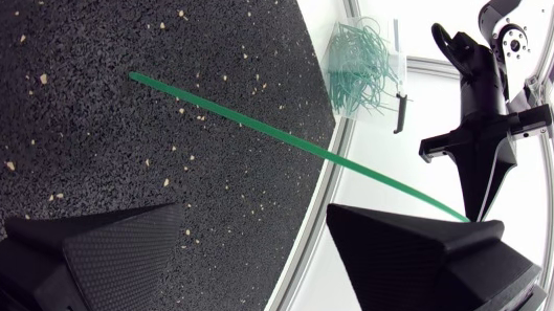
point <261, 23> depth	25 centimetres
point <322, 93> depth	46 centimetres
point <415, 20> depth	57 centimetres
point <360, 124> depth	70 centimetres
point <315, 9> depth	41 centimetres
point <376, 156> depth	64 centimetres
